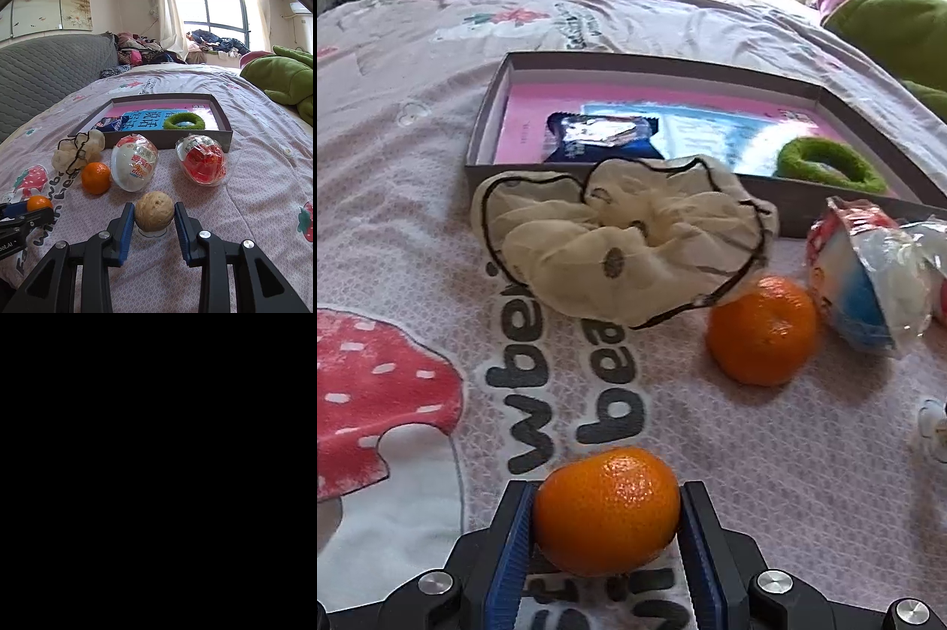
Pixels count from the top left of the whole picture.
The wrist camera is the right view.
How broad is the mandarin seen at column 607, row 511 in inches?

1.5 inches

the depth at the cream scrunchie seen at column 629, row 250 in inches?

5.5 inches

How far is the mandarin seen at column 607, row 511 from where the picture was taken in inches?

4.0 inches

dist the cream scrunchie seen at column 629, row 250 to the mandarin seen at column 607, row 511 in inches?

3.1 inches

